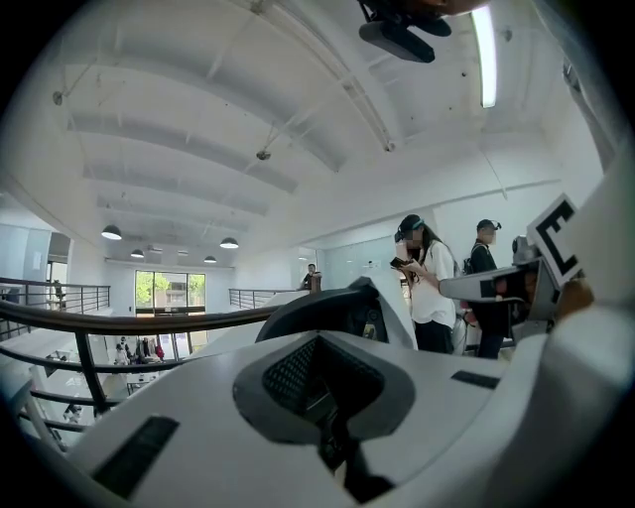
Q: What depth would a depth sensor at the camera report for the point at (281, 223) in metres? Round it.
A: About 4.5 metres.
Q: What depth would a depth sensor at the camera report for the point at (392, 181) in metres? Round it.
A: About 2.3 metres.
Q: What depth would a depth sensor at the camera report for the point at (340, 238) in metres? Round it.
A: About 4.5 metres.
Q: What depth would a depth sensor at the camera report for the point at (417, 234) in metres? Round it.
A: About 1.0 metres.
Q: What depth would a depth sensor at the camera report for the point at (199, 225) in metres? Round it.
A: About 4.6 metres.
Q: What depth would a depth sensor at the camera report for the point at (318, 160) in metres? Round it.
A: About 2.8 metres.
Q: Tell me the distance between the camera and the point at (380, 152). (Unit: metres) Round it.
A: 2.5 metres.
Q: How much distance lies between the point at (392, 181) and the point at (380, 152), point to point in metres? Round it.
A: The distance is about 0.7 metres.
